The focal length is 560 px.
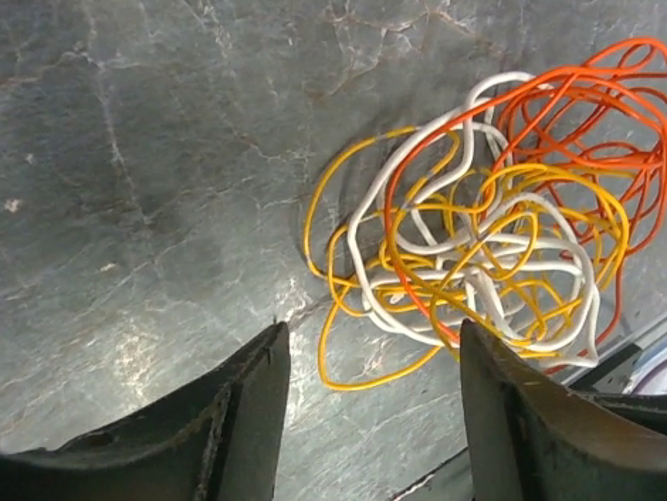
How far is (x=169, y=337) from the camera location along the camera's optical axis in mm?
160

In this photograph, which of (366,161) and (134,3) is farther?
(366,161)

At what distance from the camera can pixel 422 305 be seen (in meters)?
0.20

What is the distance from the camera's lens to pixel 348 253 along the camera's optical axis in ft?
0.62

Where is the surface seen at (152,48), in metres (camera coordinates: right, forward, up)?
(-0.038, 0.121, 0.042)

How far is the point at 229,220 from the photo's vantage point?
0.15m

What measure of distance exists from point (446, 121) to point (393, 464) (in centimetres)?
18.9

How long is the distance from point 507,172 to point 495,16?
5.5cm

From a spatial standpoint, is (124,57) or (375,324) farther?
(375,324)

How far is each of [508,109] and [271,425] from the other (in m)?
0.14

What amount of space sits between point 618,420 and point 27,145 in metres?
0.12

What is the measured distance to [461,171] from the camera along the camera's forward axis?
19.4 centimetres

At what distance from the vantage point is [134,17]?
0.12 metres

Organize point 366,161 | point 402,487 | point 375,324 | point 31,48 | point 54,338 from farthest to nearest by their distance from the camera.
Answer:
point 402,487 > point 375,324 > point 366,161 > point 54,338 > point 31,48

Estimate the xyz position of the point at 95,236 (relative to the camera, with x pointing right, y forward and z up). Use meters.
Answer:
(-0.055, 0.133, 0.003)

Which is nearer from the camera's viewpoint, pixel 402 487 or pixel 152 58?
pixel 152 58

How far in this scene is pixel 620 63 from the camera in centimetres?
22.7

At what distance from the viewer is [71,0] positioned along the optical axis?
10.9 centimetres

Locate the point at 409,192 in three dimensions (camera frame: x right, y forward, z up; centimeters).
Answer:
(2.6, 19.1, 2.0)

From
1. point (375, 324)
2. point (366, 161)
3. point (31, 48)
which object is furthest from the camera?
point (375, 324)

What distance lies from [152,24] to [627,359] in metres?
0.46

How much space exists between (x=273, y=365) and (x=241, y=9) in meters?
0.08

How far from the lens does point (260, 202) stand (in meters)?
0.16
